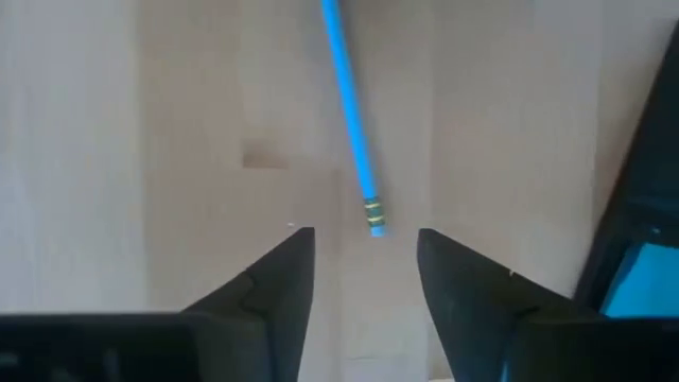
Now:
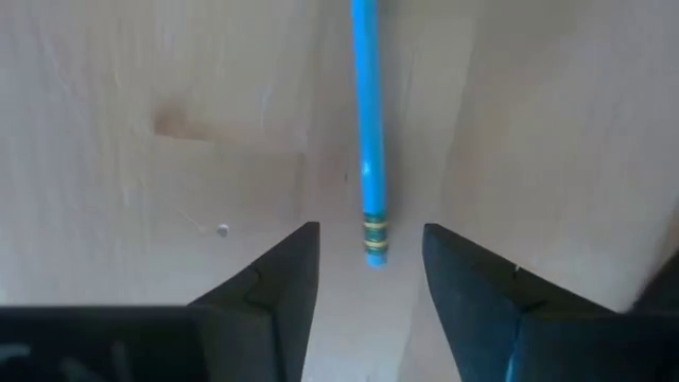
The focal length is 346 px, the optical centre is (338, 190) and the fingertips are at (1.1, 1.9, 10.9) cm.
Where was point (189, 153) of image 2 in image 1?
[265, 176]
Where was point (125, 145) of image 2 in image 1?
[226, 175]
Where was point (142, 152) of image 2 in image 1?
[236, 178]
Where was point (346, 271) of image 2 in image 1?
[358, 244]
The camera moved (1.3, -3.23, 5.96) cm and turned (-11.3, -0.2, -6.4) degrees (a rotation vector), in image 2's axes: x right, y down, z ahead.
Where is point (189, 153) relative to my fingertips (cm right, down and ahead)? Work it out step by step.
In image 1: (265, 176)
Lens distortion: small
With the camera's turn undone = (265, 176) rotated by (11.3, 0.2, 6.4) degrees = (270, 98)
Shift in x = 270 - 189 = 81 px
Pixels from centre = 270 - 338 = -68 px
Depth = (focal length · move right - pixels from centre · move ahead) / shift = (346 · 1.3 - (-68) · 5.96) / 81 = (449.8 - (-405.28)) / 81 = 855.08 / 81 = 10.6 cm
Right of the camera = (x - centre x) · depth / focal length = (189 - 338) · 10.6 / 346 = -4.6 cm
Down from the camera = (y - centre y) · depth / focal length = (153 - 190) · 10.6 / 346 = -1.1 cm
From the fingertips = (right, down, depth) - fingertips = (-4.6, -1.1, 10.6) - (1.1, 1.9, 10.9) = (-5.7, -3.0, -0.3) cm
Between the fingers? no
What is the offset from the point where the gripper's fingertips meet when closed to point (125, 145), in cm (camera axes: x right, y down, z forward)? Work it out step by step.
In image 1: (226, 175)
Lens distortion: small
With the camera's turn undone = (226, 175) rotated by (11.3, 0.2, 6.4) degrees = (230, 92)
Shift in x = 230 - 125 = 105 px
Pixels from centre = 230 - 338 = -108 px
Depth = (focal length · move right - pixels from centre · move ahead) / shift = (346 · 1.3 - (-108) · 5.96) / 105 = (449.8 - (-643.68)) / 105 = 1093.48 / 105 = 10.4 cm
Right of the camera = (x - centre x) · depth / focal length = (125 - 338) · 10.4 / 346 = -6.4 cm
Down from the camera = (y - centre y) · depth / focal length = (145 - 190) · 10.4 / 346 = -1.4 cm
From the fingertips = (right, down, depth) - fingertips = (-6.4, -1.4, 10.4) - (1.1, 1.9, 10.9) = (-7.5, -3.3, -0.5) cm
Between the fingers? no
